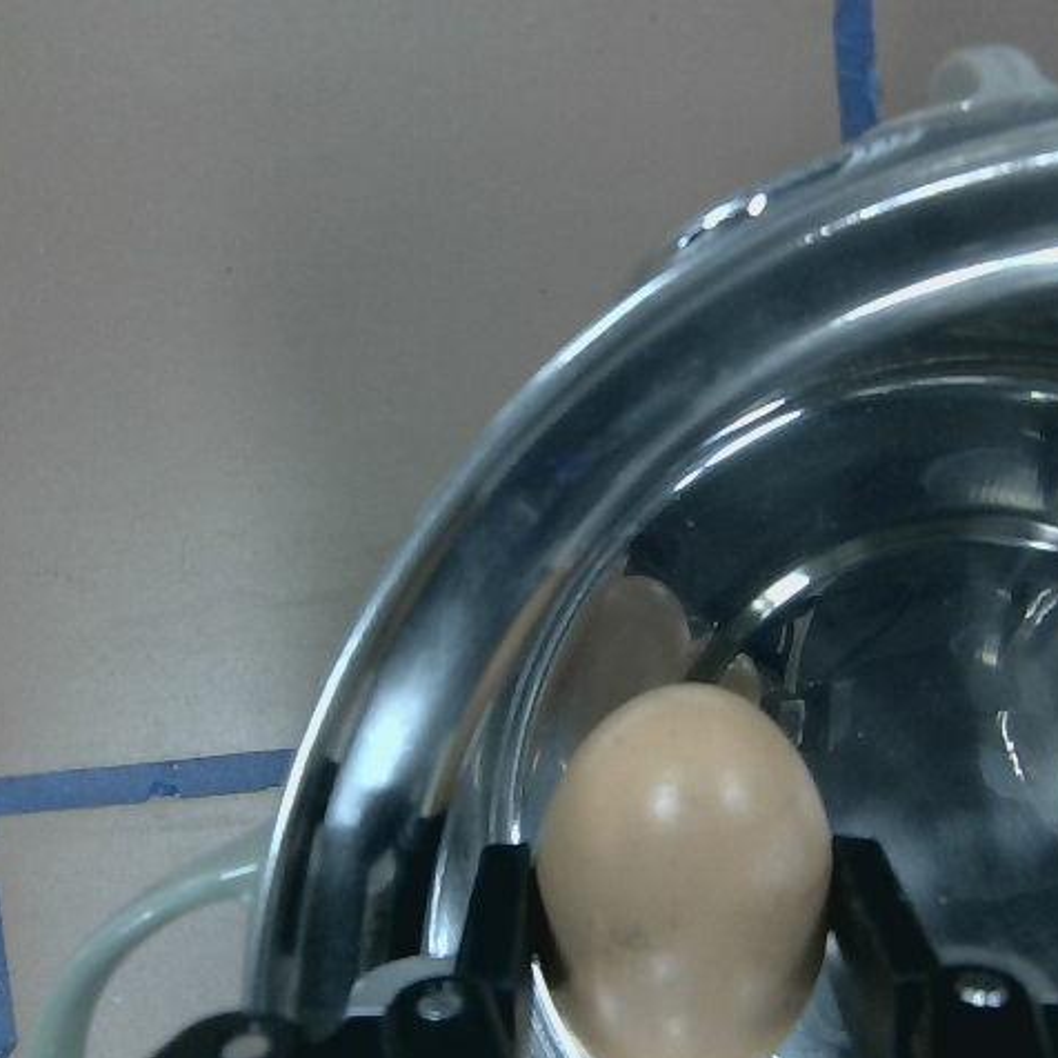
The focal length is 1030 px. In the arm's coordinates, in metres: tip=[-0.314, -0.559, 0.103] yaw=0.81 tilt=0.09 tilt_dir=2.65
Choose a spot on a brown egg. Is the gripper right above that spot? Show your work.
Brown egg: pixel (683, 850)
Where the gripper would land: (676, 905)
Offset right in the image ~ 0.000 m
Offset up in the image ~ 0.016 m
Image right, in the arm's axes = (cos(yaw), sin(yaw)) = (cos(0.81), sin(0.81)) = (0.689, 0.724)
Image up, in the arm's axes = (-sin(yaw), cos(yaw)) = (-0.724, 0.689)
Move = offset right * image right + offset up * image up = 0.000 * (0.689, 0.724) + 0.016 * (-0.724, 0.689) = (-0.012, 0.011) m
New position = tip + move = (-0.314, -0.559) + (-0.012, 0.011) = (-0.326, -0.548) m
Length of the move = sqrt((-0.012)**2 + 0.011**2) = 0.016 m
Lined up (within 0.02 m)? 0.016 < 0.02, so yes
